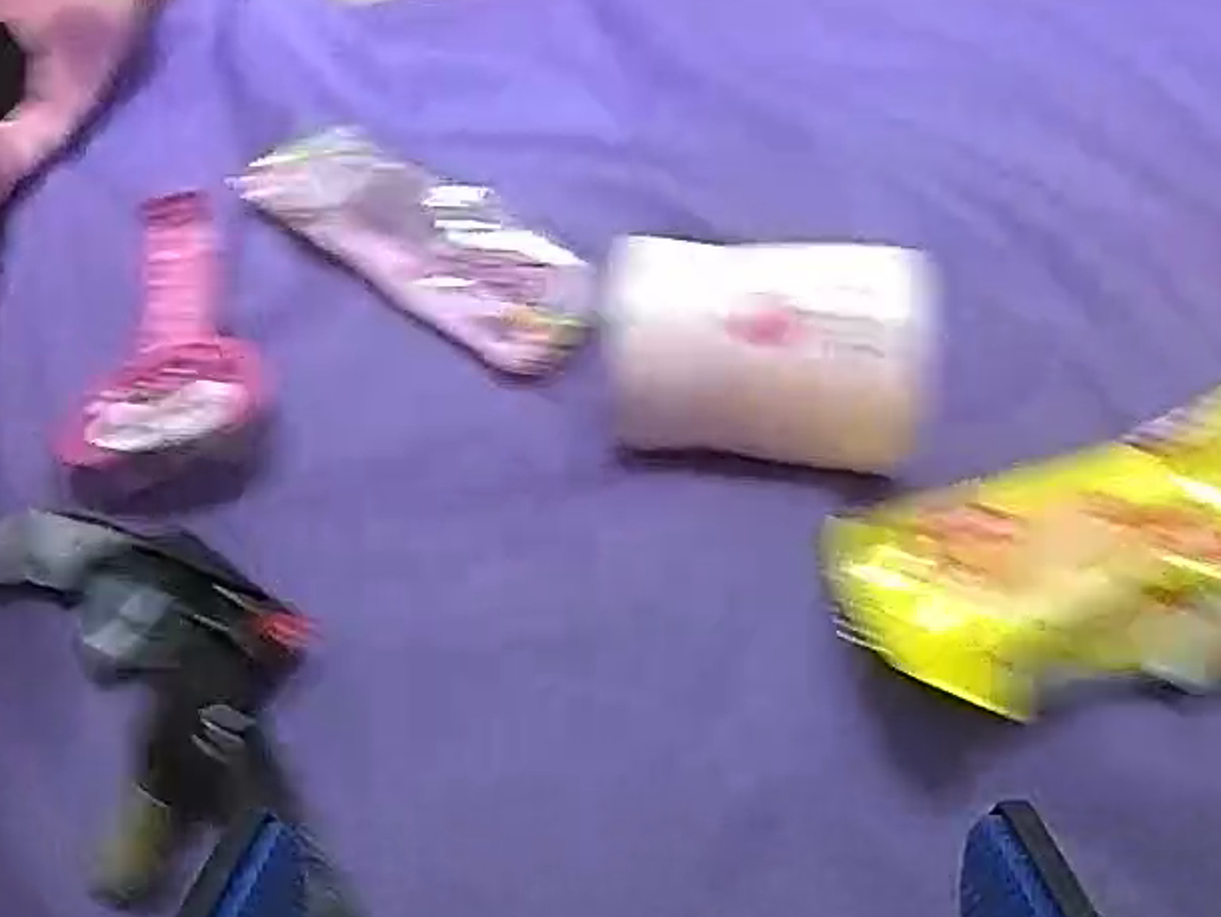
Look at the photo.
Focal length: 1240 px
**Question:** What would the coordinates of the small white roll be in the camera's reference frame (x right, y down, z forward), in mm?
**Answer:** 26, -35, 264

